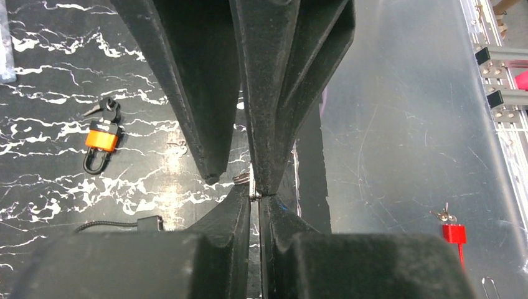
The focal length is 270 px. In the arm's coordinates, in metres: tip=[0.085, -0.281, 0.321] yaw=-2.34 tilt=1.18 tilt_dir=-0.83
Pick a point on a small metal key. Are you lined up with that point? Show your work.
Small metal key: pixel (253, 195)
Where the gripper would land if lowered straight down: (254, 184)
Offset right in the image ≈ -0.006 m
Offset up in the image ≈ -0.011 m
Image right, in the arm's axes = (cos(yaw), sin(yaw)) = (cos(-2.34), sin(-2.34)) = (-0.696, -0.718)
Image up, in the arm's axes = (-sin(yaw), cos(yaw)) = (0.718, -0.696)
Move = offset right * image right + offset up * image up = -0.006 * (-0.696, -0.718) + (-0.011) * (0.718, -0.696) = (-0.004, 0.012) m
Target = tip + move = (0.085, -0.281) + (-0.004, 0.012) = (0.081, -0.269) m
Length of the move = sqrt((-0.004)^2 + 0.012^2) = 0.013 m
Lined up (within 0.02 m)? 0.013 < 0.02, so yes
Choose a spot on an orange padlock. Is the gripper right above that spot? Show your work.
Orange padlock: pixel (103, 139)
Where the gripper would land if lowered straight down: (254, 184)
Offset right in the image ≈ -0.205 m
Offset up in the image ≈ 0.119 m
Image right, in the arm's axes = (cos(yaw), sin(yaw)) = (cos(-2.34), sin(-2.34)) = (-0.696, -0.718)
Image up, in the arm's axes = (-sin(yaw), cos(yaw)) = (0.718, -0.696)
Move = offset right * image right + offset up * image up = -0.205 * (-0.696, -0.718) + 0.119 * (0.718, -0.696) = (0.228, 0.064) m
Target = tip + move = (0.085, -0.281) + (0.228, 0.064) = (0.313, -0.217) m
Length of the move = sqrt(0.228^2 + 0.064^2) = 0.237 m
Lined up (within 0.02 m)? 0.237 >= 0.02, so no
